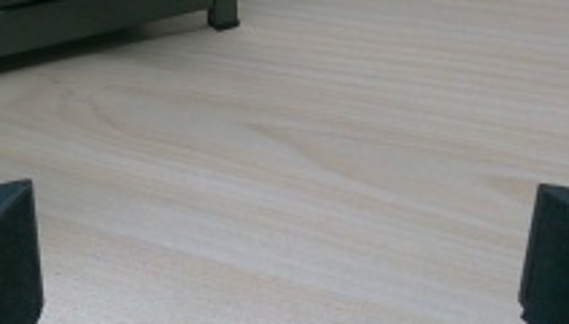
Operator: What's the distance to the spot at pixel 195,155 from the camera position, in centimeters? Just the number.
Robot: 15.2
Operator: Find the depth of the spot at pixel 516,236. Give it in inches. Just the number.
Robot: 5.2
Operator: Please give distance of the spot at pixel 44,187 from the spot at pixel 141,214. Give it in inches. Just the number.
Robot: 1.1
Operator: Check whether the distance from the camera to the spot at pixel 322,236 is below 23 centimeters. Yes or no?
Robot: yes
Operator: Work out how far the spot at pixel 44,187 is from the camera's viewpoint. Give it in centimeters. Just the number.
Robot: 13.8
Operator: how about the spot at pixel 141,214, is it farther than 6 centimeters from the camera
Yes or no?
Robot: yes
